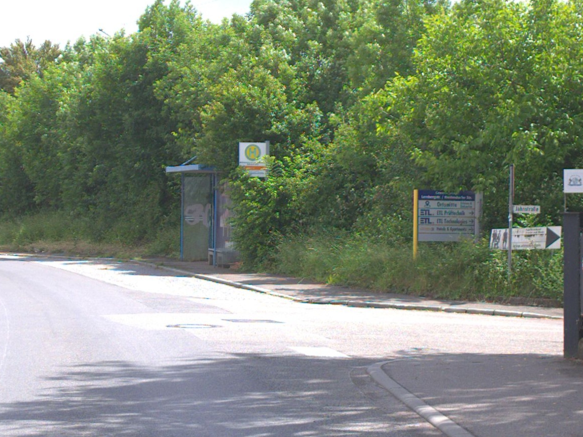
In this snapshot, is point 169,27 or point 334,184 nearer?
point 334,184

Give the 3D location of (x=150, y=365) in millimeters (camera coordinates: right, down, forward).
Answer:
(-1412, 1457, 17241)

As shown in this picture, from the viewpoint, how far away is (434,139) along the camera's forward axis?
136ft

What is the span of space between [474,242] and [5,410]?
22.6 metres

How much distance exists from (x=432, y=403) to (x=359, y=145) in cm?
3100

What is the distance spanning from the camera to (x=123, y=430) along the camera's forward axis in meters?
11.9

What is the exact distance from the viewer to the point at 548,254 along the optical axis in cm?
3414

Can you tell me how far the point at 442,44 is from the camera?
36.0 metres

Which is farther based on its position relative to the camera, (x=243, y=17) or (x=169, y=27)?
(x=169, y=27)

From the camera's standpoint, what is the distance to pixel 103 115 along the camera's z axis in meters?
62.9

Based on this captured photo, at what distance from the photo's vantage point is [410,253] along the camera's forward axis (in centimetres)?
3646

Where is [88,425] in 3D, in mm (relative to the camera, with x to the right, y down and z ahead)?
(-1450, 1464, 12259)

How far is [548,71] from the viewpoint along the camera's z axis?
3653 cm

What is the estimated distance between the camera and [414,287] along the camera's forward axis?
35411mm

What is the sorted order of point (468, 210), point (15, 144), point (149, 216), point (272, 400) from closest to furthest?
point (272, 400), point (468, 210), point (149, 216), point (15, 144)

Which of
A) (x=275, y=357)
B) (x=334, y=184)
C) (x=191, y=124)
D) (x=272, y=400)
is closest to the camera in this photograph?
(x=272, y=400)

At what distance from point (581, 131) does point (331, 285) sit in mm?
6513

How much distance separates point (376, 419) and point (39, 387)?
3.73m

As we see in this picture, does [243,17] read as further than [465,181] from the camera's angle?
Yes

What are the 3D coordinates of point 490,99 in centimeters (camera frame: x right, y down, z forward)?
(419, -249, 3665)

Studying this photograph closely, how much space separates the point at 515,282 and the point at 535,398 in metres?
20.4

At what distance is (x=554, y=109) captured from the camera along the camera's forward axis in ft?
119

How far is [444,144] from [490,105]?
1635 millimetres
